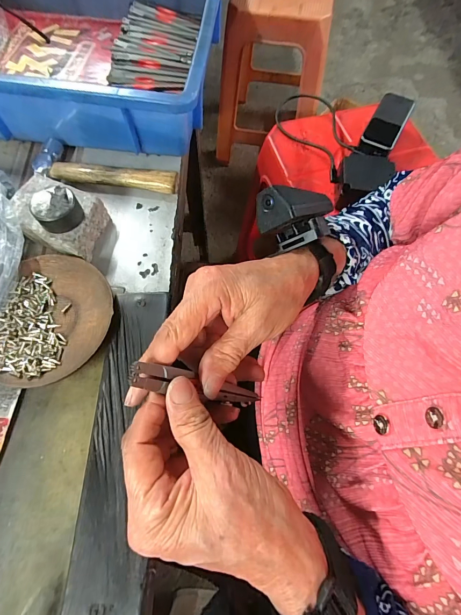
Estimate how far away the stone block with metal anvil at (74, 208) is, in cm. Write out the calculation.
Edges: (13, 195), (100, 236)
True size parallel to the image plane ~ 9.0 cm
Size in the image = sqrt((100 - 13)**2 + (236 - 195)**2) = 96 px
Focal length ~ 320 px
Distance from the camera = focal length * true size / size in the image = 320 * 9.0 / 96 = 30.0 cm
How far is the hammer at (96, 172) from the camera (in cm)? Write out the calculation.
Edges: (37, 155), (176, 192)
True size parallel to the image plane ~ 15.4 cm
Size in the image = sqrt((176 - 37)**2 + (192 - 155)**2) = 144 px
Distance from the camera = focal length * true size / size in the image = 320 * 15.4 / 144 = 34.2 cm
